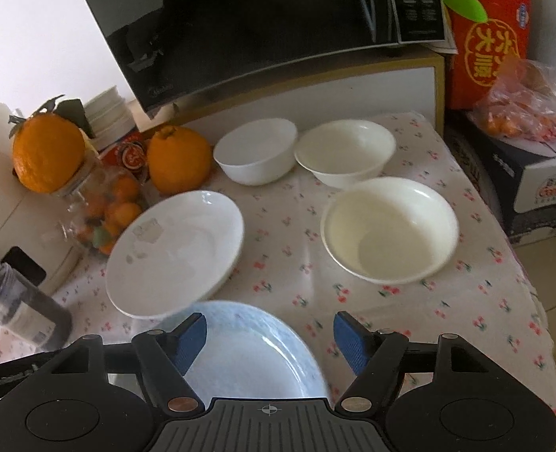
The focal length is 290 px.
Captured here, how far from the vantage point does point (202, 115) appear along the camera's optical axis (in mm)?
435

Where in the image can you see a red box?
(487, 40)

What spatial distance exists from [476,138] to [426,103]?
17.8 centimetres

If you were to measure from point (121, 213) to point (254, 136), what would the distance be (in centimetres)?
20.9

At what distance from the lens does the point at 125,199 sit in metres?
0.362

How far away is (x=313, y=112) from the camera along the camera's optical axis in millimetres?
437

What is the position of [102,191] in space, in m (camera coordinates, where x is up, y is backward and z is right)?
(0.048, -0.336, -0.228)

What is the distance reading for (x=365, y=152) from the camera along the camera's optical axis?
34.1 cm

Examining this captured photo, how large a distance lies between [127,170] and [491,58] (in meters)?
0.707

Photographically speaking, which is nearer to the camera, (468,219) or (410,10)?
(468,219)

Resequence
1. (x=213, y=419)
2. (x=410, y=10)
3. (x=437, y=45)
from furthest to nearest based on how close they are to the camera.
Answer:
(x=437, y=45) → (x=410, y=10) → (x=213, y=419)

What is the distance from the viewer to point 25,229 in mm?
296

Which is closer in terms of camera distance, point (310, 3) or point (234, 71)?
point (310, 3)

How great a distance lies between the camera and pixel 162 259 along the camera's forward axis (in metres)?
0.328

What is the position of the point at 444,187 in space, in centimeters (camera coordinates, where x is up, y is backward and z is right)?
(4.5, -28.8, 18.2)

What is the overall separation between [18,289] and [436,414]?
0.383 metres

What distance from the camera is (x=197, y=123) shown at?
0.443 m

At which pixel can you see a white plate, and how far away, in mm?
[174,250], 334 mm

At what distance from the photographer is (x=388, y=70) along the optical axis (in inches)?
15.22

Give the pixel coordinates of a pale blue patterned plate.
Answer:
(253,353)

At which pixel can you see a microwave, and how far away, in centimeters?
[269, 25], 30.8 centimeters
